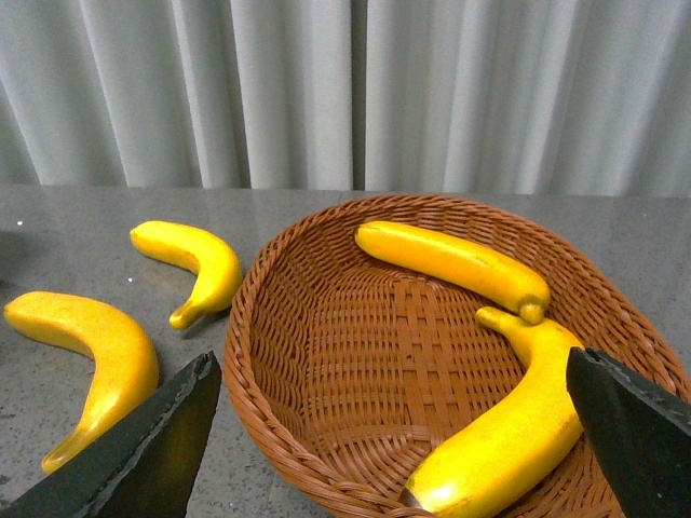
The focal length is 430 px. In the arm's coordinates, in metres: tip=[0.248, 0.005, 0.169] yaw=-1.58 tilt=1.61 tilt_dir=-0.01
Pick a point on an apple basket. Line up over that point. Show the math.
Apple basket: pixel (361, 360)
Spot straight below the gripper: below the image
Offset right in the image ≈ -0.001 m
Offset up in the image ≈ 0.164 m
Image right, in the arm's axes = (cos(yaw), sin(yaw)) = (cos(-1.58), sin(-1.58)) = (-0.009, -1.000)
Image up, in the arm's axes = (-sin(yaw), cos(yaw)) = (1.000, -0.009)
Move = offset right × image right + offset up × image up = -0.001 × (-0.009, -1.000) + 0.164 × (1.000, -0.009) = (0.164, 0.000) m
Target = tip + move = (0.248, 0.005) + (0.164, 0.000) = (0.412, 0.005) m
Distance to move = √(0.164² + 0.000²) = 0.164 m
Lined up already (within 0.02 m)? 0.164 ≥ 0.02, so no
